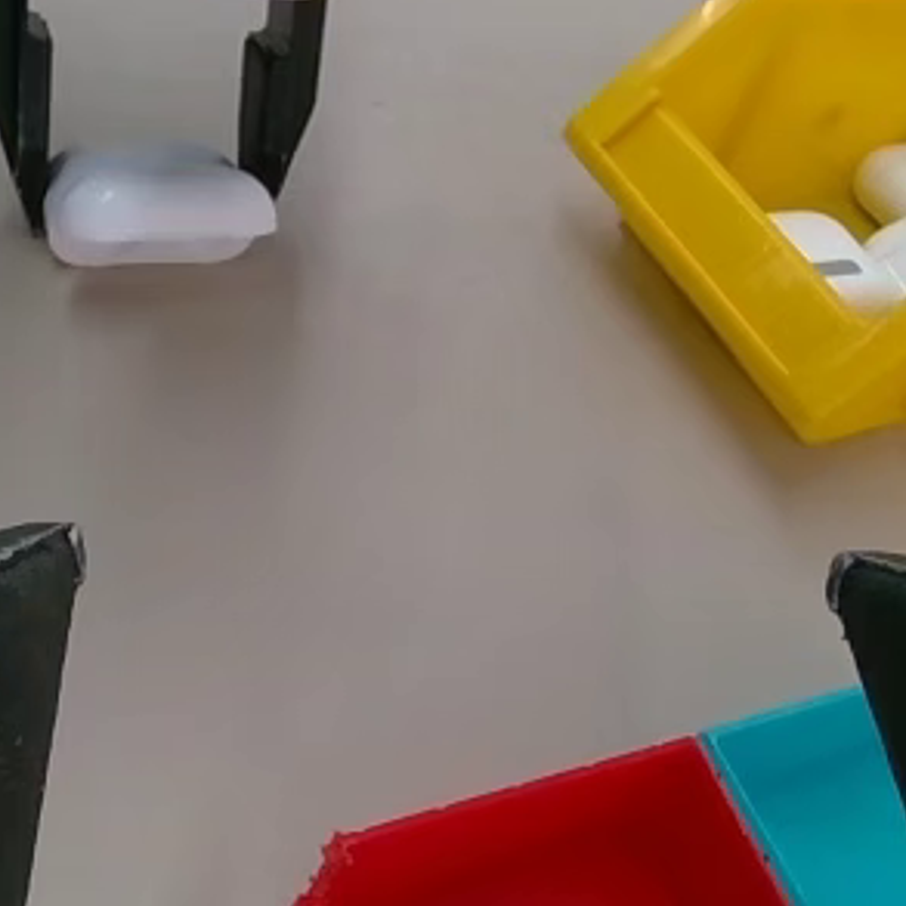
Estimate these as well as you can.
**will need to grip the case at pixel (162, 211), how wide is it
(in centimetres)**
3.0

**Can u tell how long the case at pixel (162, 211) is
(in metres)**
0.058

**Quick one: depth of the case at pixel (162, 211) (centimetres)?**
30.4

